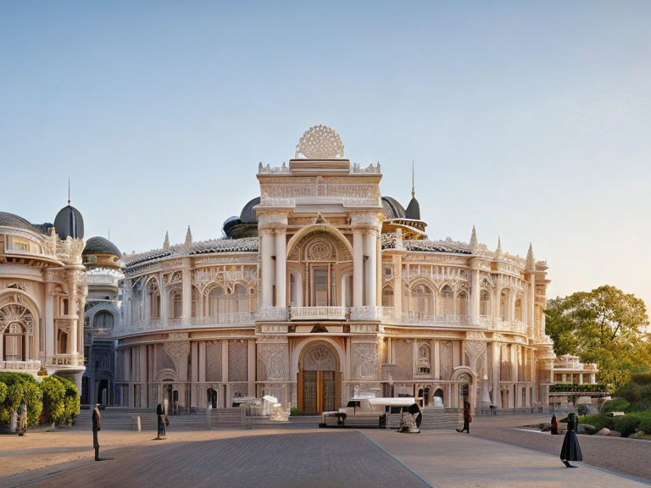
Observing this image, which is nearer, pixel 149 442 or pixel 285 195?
pixel 149 442

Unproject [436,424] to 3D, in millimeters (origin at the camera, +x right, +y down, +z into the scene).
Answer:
(6837, 11132, 60883)

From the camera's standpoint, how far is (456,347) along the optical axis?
78839 millimetres

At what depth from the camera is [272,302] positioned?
71264mm

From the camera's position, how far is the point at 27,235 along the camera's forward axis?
6576 cm

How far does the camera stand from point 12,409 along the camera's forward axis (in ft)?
175

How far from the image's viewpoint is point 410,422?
5414 cm

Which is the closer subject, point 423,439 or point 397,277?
point 423,439

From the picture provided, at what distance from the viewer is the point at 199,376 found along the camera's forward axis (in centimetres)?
7747

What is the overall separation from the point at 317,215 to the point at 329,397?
43.7 feet

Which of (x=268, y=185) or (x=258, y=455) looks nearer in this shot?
(x=258, y=455)

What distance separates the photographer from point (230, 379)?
251 feet

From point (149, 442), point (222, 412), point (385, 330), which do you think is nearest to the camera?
point (149, 442)

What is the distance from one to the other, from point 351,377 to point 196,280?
55.3 ft

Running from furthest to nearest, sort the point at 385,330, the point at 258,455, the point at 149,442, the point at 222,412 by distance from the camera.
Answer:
the point at 385,330 > the point at 222,412 > the point at 149,442 > the point at 258,455

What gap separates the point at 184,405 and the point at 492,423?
25802 mm

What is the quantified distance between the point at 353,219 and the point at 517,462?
38.8m

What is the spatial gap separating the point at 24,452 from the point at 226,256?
3840cm

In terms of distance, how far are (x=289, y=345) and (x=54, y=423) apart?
1784 centimetres

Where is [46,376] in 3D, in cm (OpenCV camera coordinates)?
(-1721, 817, 6078)

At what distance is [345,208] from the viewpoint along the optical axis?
7168 centimetres

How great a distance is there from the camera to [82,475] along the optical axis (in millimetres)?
30604

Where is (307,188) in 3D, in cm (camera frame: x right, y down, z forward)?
(-136, -414, 7357)
